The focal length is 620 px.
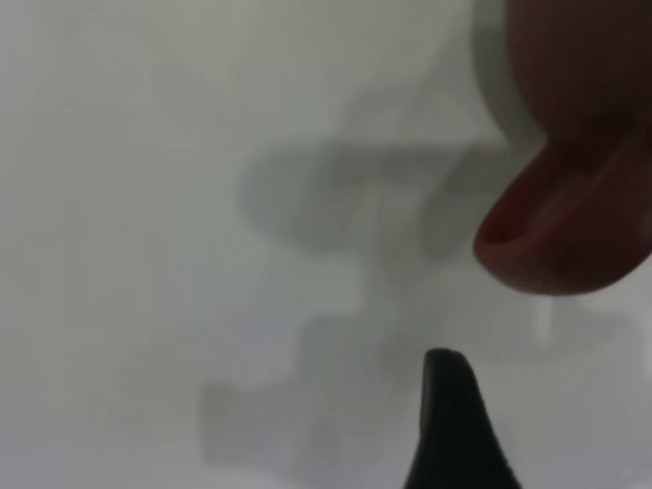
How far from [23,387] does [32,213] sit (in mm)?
59

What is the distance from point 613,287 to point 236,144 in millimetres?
126

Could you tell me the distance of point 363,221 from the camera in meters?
0.20

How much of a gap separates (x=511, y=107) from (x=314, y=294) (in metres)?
0.08

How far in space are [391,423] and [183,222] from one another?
0.307 feet

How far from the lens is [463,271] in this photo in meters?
0.20

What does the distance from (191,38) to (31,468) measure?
153 mm

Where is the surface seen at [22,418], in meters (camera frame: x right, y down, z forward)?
(-0.104, 0.056, 0.212)

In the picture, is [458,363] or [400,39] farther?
[400,39]

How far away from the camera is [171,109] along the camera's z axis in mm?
199

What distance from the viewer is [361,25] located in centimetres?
19.2

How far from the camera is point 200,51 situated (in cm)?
19.7

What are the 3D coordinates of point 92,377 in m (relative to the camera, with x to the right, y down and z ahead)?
(-0.080, 0.042, 0.209)

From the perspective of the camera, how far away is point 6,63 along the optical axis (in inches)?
7.96

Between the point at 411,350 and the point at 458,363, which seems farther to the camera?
the point at 411,350

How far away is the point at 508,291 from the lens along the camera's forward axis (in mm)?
196

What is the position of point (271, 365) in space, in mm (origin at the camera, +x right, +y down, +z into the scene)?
(-20, 37, 204)

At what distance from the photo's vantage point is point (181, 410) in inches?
8.16

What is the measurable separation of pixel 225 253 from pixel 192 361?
38 mm

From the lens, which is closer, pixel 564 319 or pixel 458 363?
pixel 458 363

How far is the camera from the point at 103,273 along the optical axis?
0.21 meters
